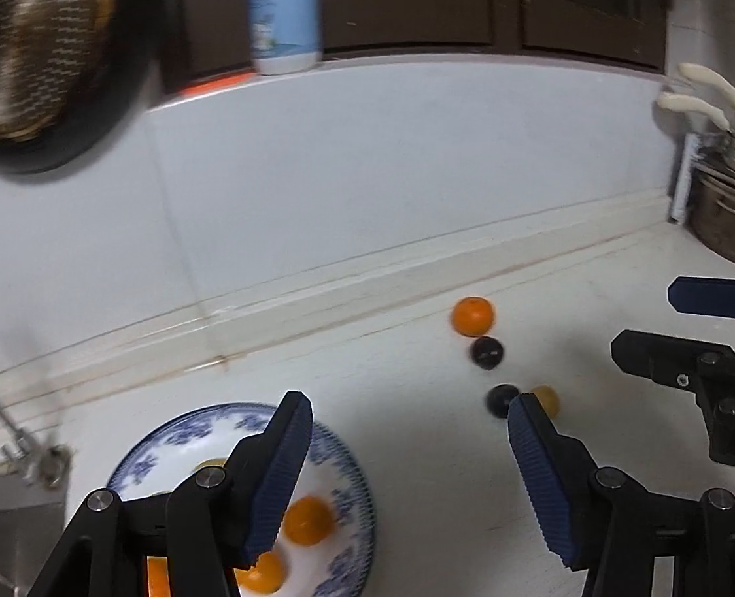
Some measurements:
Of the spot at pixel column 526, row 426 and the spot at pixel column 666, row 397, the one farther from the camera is the spot at pixel column 666, row 397.
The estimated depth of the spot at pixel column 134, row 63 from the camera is 8.8 inches.
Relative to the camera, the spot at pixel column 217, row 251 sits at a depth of 13.7 inches.
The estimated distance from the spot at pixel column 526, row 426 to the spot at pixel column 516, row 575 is 6.8 inches.
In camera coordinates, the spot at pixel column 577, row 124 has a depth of 16.0 inches.
